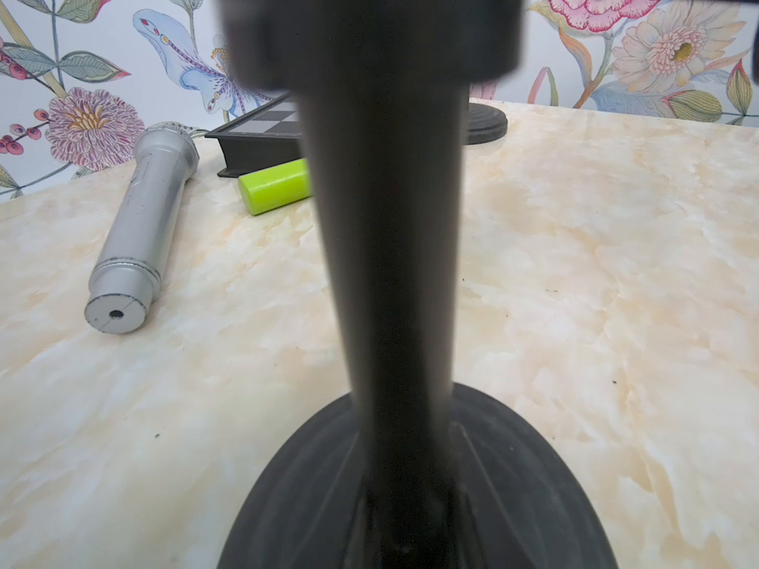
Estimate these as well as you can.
* **the silver microphone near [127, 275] left/right from fingers (meters):** 0.152 left
